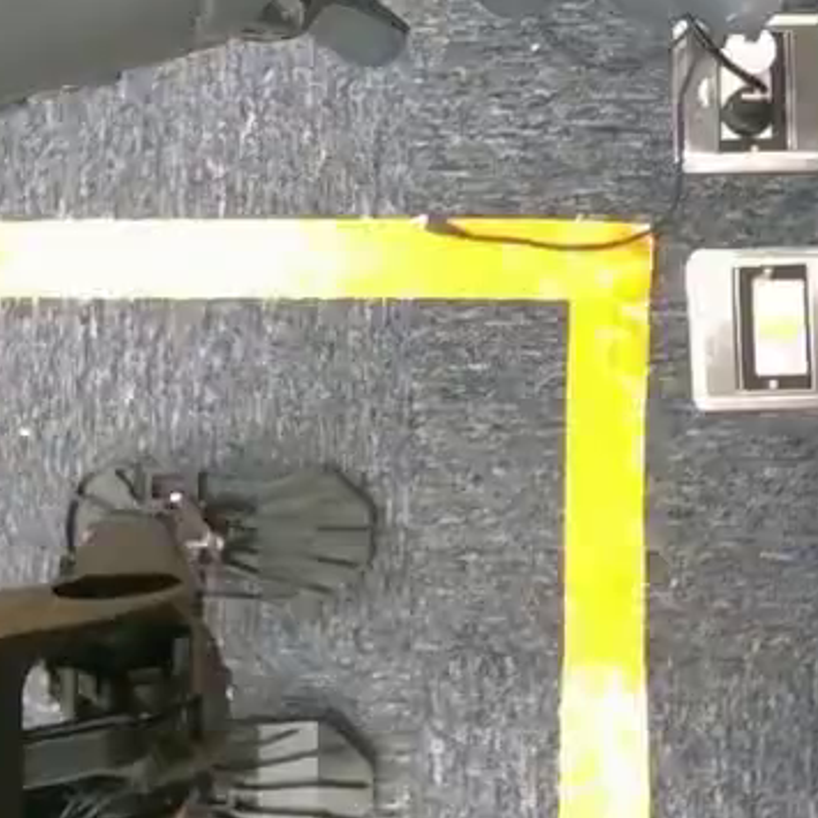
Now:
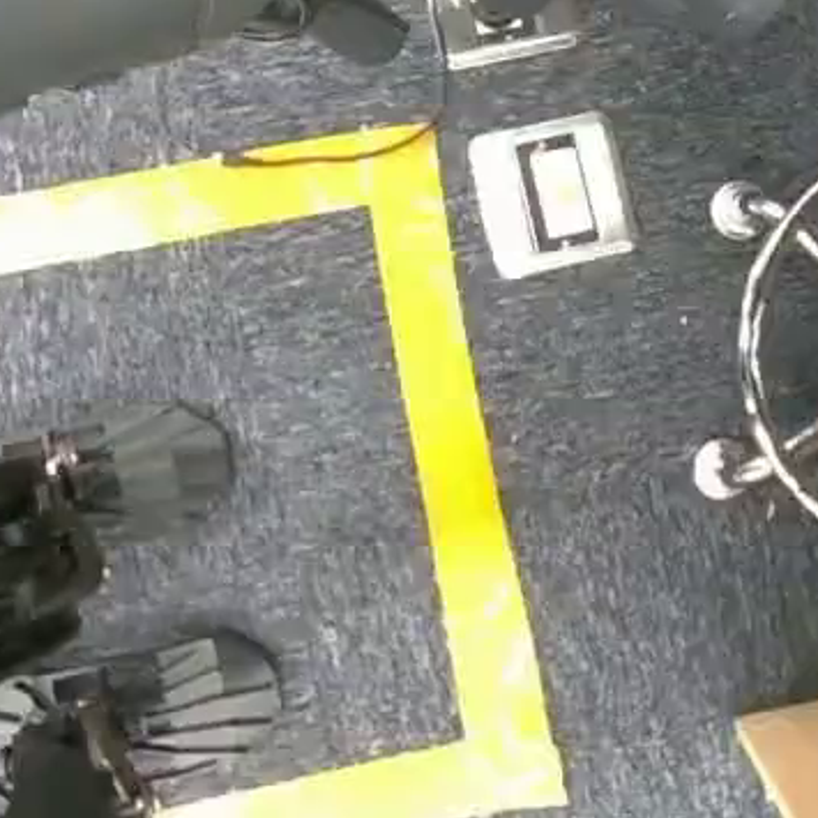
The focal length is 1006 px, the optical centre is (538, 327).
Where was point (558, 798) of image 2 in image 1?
out of view
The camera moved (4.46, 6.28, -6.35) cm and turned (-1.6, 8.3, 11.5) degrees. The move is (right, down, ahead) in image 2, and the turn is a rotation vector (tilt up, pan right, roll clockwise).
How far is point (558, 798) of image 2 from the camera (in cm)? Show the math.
In image 1: out of view, so can't triangulate
Depth ≈ 79.1 cm
